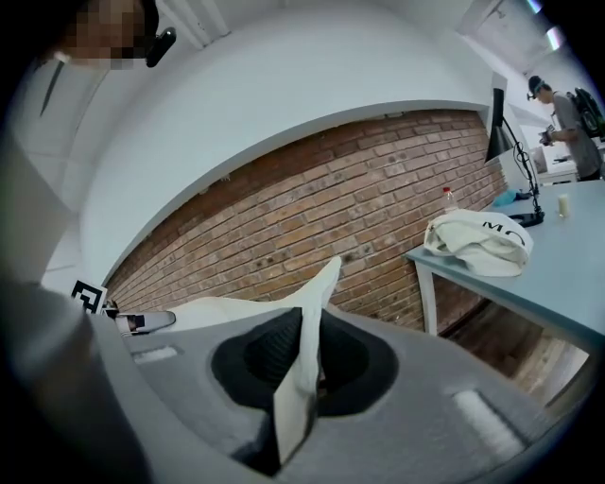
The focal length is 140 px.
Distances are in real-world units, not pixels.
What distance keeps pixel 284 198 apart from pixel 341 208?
0.264 meters

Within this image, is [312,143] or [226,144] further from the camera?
[312,143]

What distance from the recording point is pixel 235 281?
2.266ft

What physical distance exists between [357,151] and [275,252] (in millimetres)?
616

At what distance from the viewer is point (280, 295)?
0.677 metres

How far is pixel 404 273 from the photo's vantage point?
0.620 m

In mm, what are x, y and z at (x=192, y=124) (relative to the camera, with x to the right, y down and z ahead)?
(-575, -581, 494)

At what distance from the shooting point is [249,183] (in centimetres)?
64.0

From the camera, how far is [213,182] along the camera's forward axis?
653 mm

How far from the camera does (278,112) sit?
468 millimetres

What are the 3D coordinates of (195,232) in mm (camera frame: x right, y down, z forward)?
(-618, -36, 687)

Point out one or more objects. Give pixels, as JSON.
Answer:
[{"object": "person", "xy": [567, 118]}, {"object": "cushion", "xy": [237, 313]}]

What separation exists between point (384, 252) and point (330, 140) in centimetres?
58.9

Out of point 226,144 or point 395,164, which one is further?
point 395,164

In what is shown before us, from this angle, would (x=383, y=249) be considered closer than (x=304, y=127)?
No

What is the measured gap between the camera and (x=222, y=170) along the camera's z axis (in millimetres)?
554

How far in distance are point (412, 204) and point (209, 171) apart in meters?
0.942

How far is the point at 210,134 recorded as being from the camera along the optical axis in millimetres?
494
